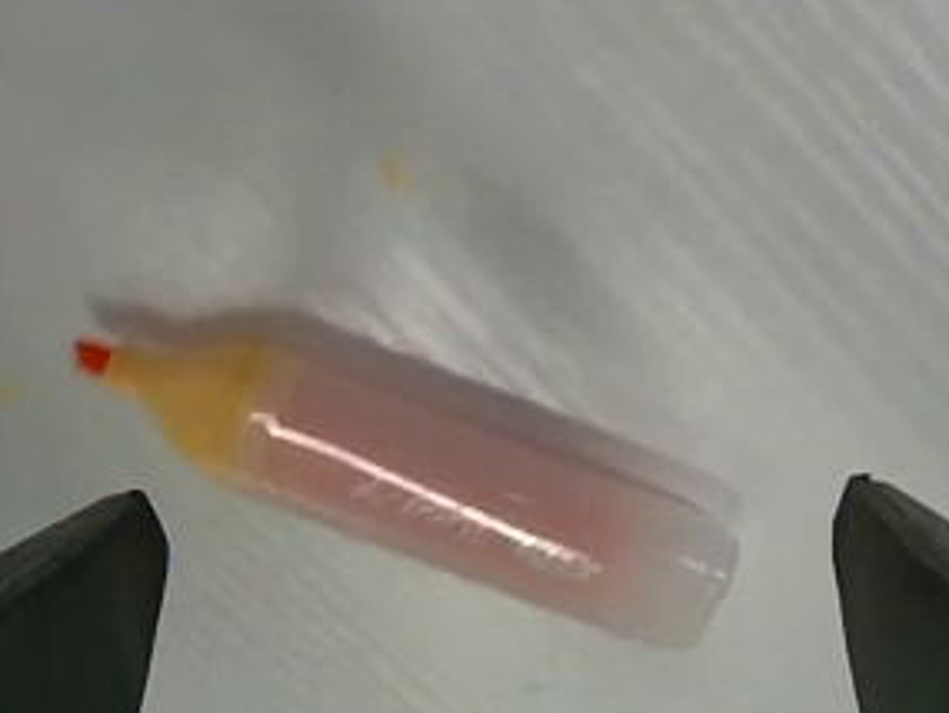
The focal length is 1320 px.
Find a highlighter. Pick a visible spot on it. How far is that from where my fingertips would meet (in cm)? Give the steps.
Where the fingertips would meet: pixel (496, 513), depth ≈ 14.9 cm
Highlighter: pixel (437, 468), depth ≈ 20.1 cm
Forward = object depth - fingertip depth = 20.1 - 14.9 = 5.2 cm
Right of the fingertips ≈ -1.1 cm
Down from the fingertips ≈ 0.0 cm
Straight-line distance = sqrt(forward^2 + right^2 + down^2) = sqrt(5.2^2 + (-1.1)^2 + 0.0^2) = 5.3 cm
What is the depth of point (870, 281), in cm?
19.1
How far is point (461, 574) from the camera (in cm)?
21.1
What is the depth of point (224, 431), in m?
0.198
